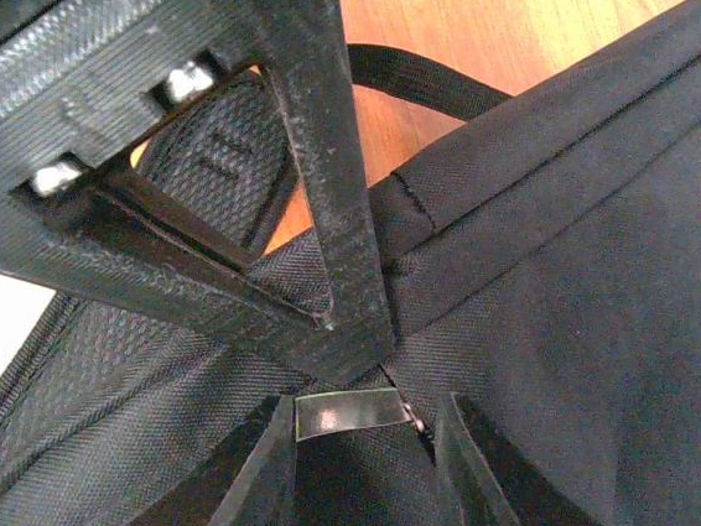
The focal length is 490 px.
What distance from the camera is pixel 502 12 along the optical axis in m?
0.322

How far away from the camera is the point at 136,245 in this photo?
77mm

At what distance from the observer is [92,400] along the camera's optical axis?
8.6 centimetres

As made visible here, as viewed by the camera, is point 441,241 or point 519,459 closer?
point 519,459

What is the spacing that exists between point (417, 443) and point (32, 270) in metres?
0.077

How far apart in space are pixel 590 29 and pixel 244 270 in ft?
1.164

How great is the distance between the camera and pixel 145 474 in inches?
3.27

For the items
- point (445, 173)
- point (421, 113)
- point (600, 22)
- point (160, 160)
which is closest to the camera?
point (445, 173)

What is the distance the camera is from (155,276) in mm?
74

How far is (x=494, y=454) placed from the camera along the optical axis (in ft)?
0.227

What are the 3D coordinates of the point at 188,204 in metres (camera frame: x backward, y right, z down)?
(-0.237, -0.078, -0.028)

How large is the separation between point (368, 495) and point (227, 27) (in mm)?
89

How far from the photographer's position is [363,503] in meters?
0.099

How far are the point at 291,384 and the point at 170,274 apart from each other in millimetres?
36

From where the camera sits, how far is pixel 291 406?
9.2 centimetres

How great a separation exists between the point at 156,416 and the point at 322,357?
0.102 ft

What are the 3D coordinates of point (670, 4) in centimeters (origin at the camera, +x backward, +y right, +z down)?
(-36.9, 25.3, -20.5)

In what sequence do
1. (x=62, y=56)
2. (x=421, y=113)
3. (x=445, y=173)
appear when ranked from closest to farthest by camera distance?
(x=62, y=56) < (x=445, y=173) < (x=421, y=113)

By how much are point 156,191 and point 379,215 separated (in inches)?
1.84

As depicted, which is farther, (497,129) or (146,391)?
(497,129)

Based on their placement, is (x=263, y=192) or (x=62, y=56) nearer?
(x=62, y=56)

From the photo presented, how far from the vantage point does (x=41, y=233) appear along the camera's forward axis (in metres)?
0.063

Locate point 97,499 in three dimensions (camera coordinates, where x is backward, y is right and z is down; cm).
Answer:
(-8.1, -4.2, 3.9)
